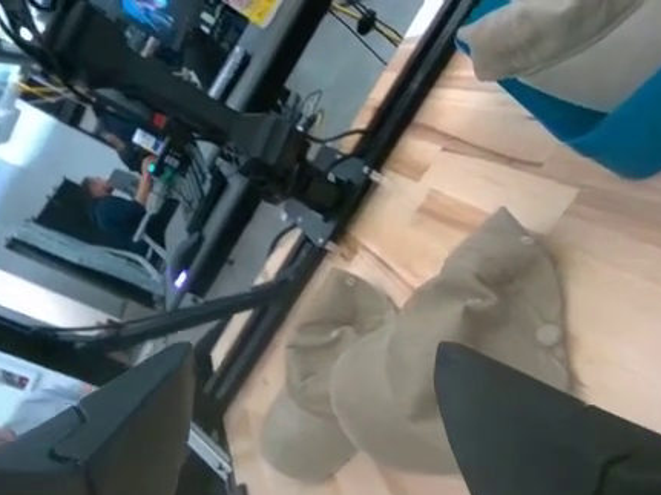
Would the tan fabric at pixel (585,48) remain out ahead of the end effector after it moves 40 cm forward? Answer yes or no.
no

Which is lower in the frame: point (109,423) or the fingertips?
point (109,423)

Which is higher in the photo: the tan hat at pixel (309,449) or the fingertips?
the fingertips

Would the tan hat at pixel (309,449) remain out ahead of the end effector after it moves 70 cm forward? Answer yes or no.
no

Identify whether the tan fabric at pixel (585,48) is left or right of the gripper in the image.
right

